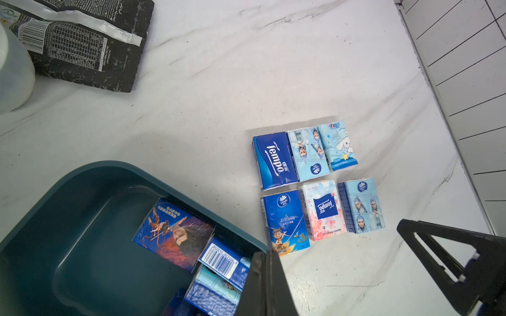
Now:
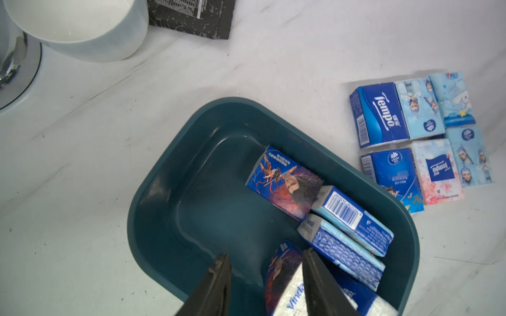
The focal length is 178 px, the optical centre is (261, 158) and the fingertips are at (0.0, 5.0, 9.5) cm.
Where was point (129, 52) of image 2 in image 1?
[15, 104]
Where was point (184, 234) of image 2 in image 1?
[62, 299]
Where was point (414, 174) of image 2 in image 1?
[302, 214]
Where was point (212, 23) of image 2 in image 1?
[114, 75]
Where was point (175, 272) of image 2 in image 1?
out of view
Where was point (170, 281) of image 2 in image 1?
out of view
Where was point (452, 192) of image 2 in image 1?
[335, 227]
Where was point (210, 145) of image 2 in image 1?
[99, 202]
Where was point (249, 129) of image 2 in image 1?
[141, 182]
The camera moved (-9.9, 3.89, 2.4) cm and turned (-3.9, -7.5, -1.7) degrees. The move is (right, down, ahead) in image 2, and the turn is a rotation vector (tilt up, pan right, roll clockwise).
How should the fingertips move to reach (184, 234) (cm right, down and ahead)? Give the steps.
Same point in image 1: (62, 299)
Lens distortion: small
Corrected for the turn = (62, 299) rotated by (3.9, 7.5, 1.7) degrees = (112, 261)
Disparity in x = 112 - 184 = -72 px
Pixels from centre = 112 - 261 = -149 px
Depth = (focal length × move right - pixels from centre × move ahead) / disparity = (178 × (-9.9) - (-149) × 2.4) / (-72) = (-1762.2 - (-357.6)) / (-72) = -1404.6 / (-72) = 19.5 cm
Right of the camera ≈ -8.5 cm
Down from the camera ≈ 7.8 cm
Offset = (right, down, depth) - fingertips = (-8.5, 7.8, 19.5) - (0.0, 5.0, 9.5) = (-8.5, 2.8, 10.0) cm
Between the fingers? no
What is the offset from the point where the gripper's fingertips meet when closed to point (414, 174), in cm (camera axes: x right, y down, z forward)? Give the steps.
Same point in image 1: (302, 214)
Lens distortion: small
Corrected for the turn = (302, 214) rotated by (3.9, 7.5, 1.7) degrees = (325, 204)
Disparity in x = 325 - 414 = -89 px
Pixels from centre = 325 - 261 = 64 px
Depth = (focal length × move right - pixels from centre × move ahead) / disparity = (178 × (-9.9) - 64 × 2.4) / (-89) = (-1762.2 - 153.6) / (-89) = -1915.8 / (-89) = 21.5 cm
Right of the camera = (x - centre x) × depth / focal length = (414 - 261) × 21.5 / 178 = 18.5 cm
Down from the camera = (y - centre y) × depth / focal length = (174 - 158) × 21.5 / 178 = 1.9 cm
Offset = (right, down, depth) - fingertips = (18.5, 1.9, 21.5) - (0.0, 5.0, 9.5) = (18.5, -3.1, 12.0) cm
Between the fingers? no
